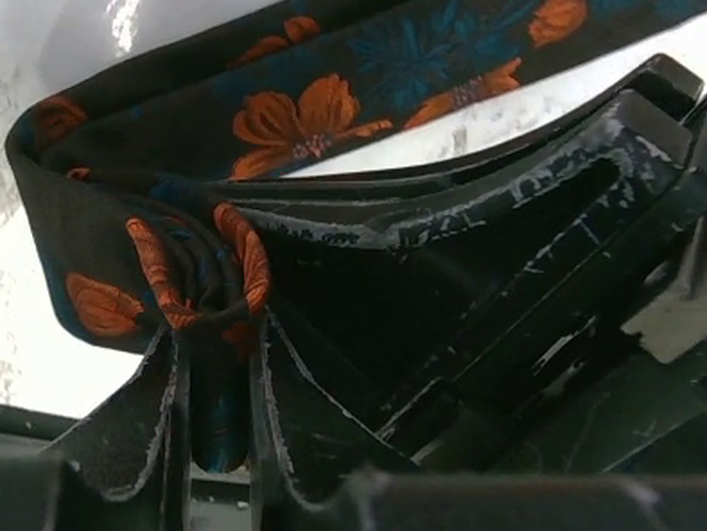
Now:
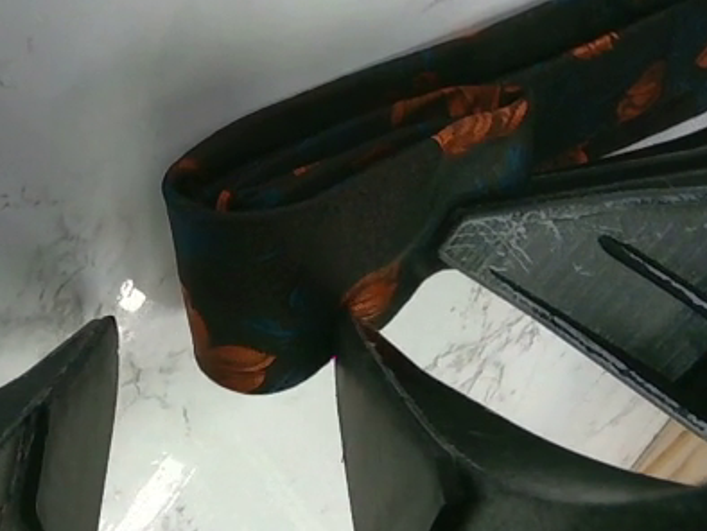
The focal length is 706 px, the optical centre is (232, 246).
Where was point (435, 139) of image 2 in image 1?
moved
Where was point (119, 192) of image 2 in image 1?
[30, 43]
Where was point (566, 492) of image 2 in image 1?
on the gripper
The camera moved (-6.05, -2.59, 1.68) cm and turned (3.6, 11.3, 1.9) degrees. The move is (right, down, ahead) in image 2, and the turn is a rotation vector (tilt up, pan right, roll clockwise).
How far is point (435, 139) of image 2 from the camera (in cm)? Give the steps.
Match in image 1: it moved, so can't triangulate
Depth ≈ 14.8 cm
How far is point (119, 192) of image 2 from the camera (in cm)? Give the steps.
Match in image 1: (30, 43)
Lens distortion: small
Without the rotation = (30, 43) rotated by (-3.6, -11.3, -1.9) degrees = (-134, 86)
Parallax in x = -134 - 119 = -253 px
Pixels from centre = -134 - 232 = -366 px
Depth = (focal length * move right - pixels from centre * move ahead) / parallax = (706 * (-6.05) - (-366) * 1.68) / (-253) = (-4271.3 - (-614.88)) / (-253) = -3656.42 / (-253) = 14.5 cm
